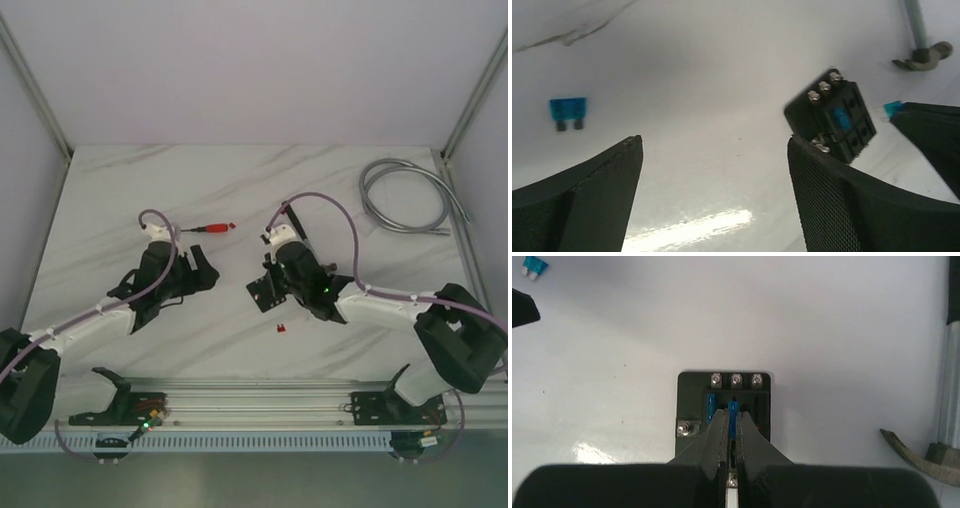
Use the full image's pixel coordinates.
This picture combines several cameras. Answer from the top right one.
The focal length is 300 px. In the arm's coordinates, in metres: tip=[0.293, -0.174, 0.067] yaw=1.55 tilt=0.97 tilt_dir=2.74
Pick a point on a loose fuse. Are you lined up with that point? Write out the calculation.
Loose fuse: pixel (567, 111)
Where the gripper would land, going straight down: (663, 129)
Error right in the image ≈ -0.058 m
Error up in the image ≈ 0.014 m
Image right, in the arm's axes = (cos(yaw), sin(yaw)) = (cos(1.55), sin(1.55)) = (0.021, 1.000)
Image up, in the arm's axes = (-sin(yaw), cos(yaw)) = (-1.000, 0.021)
Move = error right * image right + error up * image up = -0.058 * (0.021, 1.000) + 0.014 * (-1.000, 0.021) = (-0.015, -0.058) m
New position = tip + move = (0.293, -0.174) + (-0.015, -0.058) = (0.278, -0.232) m
Distance to move = sqrt((-0.015)^2 + (-0.058)^2) = 0.060 m
Lined up (within 0.02 m)? 0.060 >= 0.02, so no
